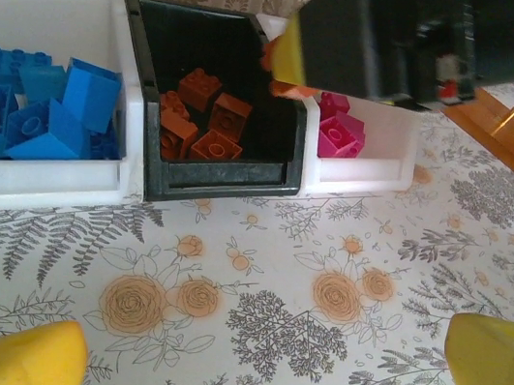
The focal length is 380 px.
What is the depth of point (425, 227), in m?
0.368
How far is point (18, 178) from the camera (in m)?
0.220
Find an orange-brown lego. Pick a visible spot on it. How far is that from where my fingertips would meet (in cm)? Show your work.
Where the fingertips would meet: pixel (265, 336), depth ≈ 9.4 cm
Orange-brown lego: pixel (197, 89), depth ≈ 35.5 cm
Ahead = object depth - fingertip depth = 35.5 - 9.4 = 26.1 cm
Right of the fingertips ≈ -5.8 cm
Down from the fingertips ≈ -13.8 cm
Distance = √(ahead² + right² + down²) = √(26.1² + (-5.8)² + (-13.8)²) = 30.1 cm
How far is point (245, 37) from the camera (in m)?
0.357
